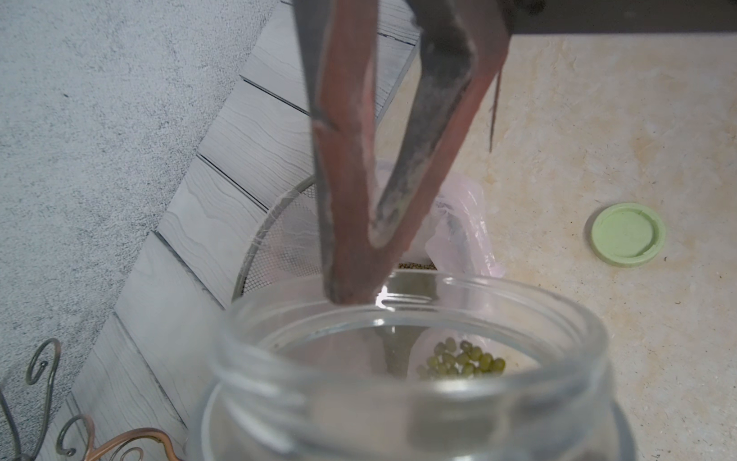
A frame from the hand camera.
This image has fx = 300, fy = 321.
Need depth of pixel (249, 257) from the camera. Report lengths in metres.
0.314 metres.

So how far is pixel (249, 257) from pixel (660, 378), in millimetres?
473 millimetres.

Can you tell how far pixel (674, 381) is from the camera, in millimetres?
297 millimetres.

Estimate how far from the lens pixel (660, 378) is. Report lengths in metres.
0.303 metres.

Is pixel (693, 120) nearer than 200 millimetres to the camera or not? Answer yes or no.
No.

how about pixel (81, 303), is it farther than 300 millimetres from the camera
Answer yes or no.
Yes.

